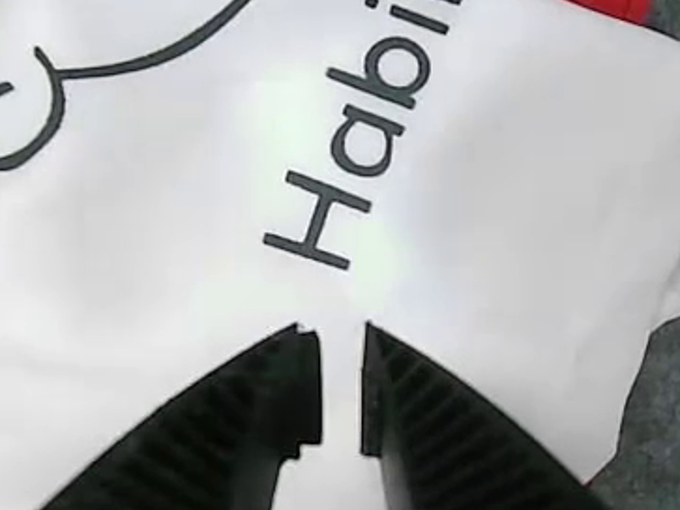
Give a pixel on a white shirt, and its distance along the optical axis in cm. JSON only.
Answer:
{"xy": [253, 177], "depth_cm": 17.0}

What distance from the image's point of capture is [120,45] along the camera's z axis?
0.534 ft

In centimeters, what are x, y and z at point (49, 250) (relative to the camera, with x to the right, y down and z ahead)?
(-5.6, -0.1, 16.9)

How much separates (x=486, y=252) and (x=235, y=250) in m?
0.051

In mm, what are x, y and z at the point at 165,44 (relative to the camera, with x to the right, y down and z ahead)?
(-33, -40, 163)

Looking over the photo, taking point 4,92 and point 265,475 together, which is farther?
point 4,92

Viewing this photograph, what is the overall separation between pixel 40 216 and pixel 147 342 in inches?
1.26

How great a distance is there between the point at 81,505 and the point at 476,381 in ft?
0.321

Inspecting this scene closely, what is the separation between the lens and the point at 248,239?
6.77 inches

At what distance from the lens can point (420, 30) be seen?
16.7cm

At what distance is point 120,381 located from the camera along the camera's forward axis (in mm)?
174

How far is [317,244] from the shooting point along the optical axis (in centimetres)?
17.3

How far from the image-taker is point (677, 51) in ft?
0.548

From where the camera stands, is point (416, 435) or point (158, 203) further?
point (158, 203)

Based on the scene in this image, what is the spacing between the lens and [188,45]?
0.164 meters

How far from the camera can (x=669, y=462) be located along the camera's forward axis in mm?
233
